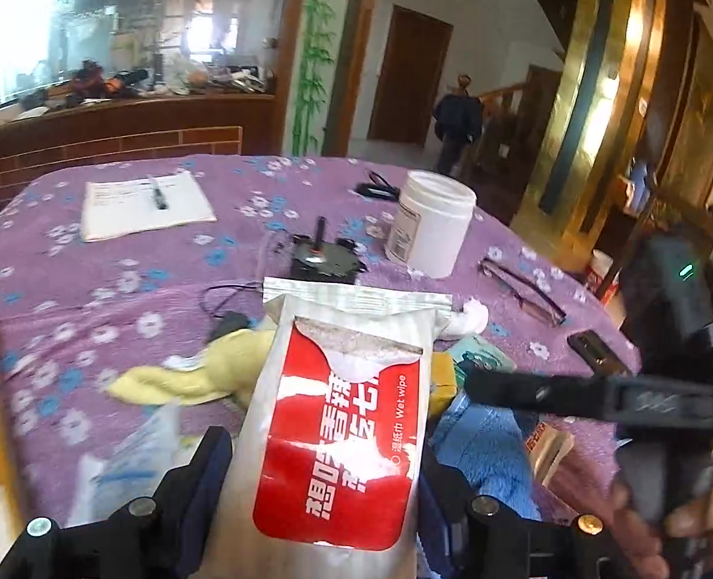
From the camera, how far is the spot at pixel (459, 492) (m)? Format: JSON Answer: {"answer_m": 0.079}
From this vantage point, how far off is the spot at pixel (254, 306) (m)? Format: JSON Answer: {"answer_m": 0.316}
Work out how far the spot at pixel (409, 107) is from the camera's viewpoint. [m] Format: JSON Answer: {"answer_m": 4.532}
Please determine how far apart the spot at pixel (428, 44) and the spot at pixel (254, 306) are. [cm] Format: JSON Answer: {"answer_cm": 510.9}
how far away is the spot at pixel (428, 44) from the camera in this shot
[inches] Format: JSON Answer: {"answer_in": 160.1}
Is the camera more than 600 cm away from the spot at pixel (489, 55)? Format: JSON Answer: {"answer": false}
